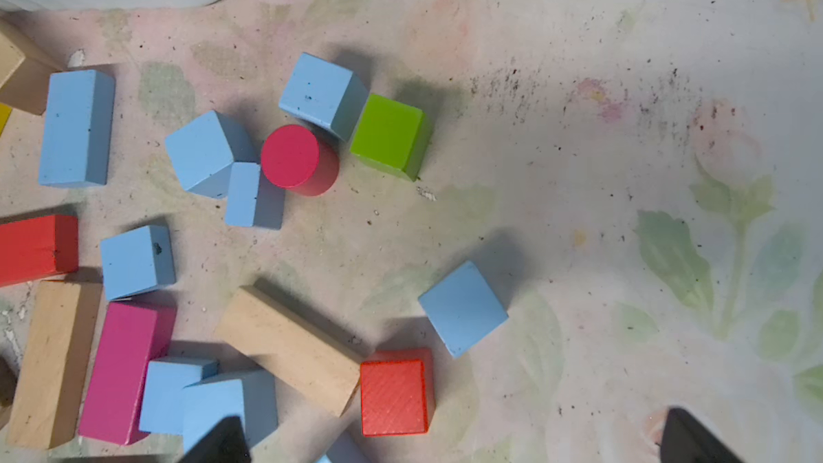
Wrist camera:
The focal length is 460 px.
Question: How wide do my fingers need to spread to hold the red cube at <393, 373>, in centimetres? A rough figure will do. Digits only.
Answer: 3

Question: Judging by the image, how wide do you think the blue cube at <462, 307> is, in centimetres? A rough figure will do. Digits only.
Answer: 3

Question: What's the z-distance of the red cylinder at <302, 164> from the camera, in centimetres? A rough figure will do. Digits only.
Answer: 23

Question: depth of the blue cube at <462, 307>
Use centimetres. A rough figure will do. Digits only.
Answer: 21

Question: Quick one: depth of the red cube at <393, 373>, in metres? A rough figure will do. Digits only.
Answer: 0.21

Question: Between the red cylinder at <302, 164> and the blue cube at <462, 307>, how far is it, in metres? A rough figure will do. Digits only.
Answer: 0.10

